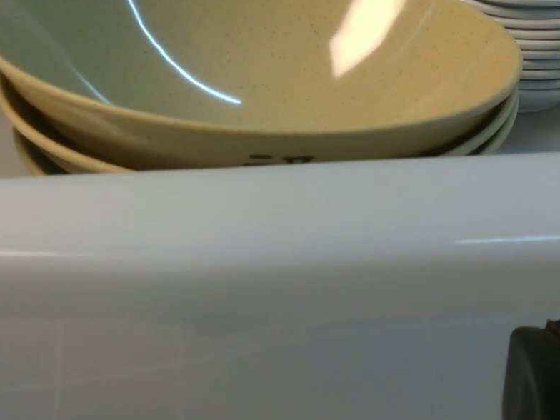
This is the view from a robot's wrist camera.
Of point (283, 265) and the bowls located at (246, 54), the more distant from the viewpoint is the bowls located at (246, 54).
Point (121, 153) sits 218 mm from the camera.
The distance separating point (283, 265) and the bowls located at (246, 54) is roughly 260 mm.
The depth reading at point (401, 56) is 345 mm.
